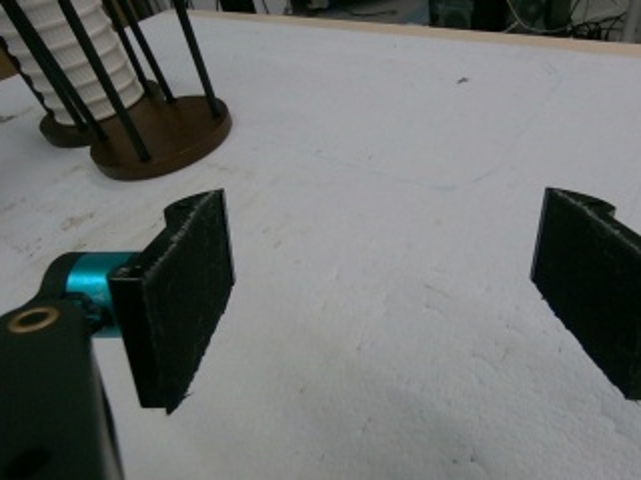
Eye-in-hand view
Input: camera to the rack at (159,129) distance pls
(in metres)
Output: 0.344 metres
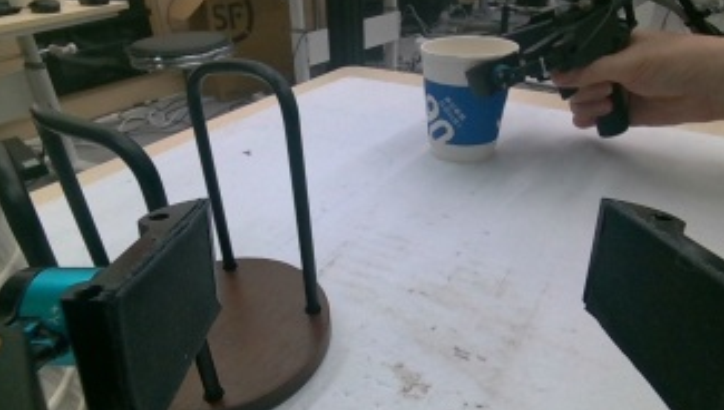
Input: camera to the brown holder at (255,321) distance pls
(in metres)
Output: 0.242 metres
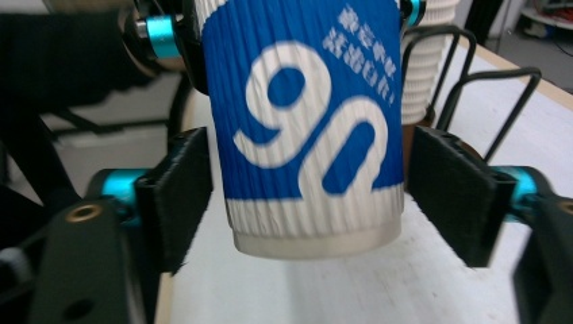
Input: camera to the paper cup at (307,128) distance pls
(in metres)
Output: 0.077 metres
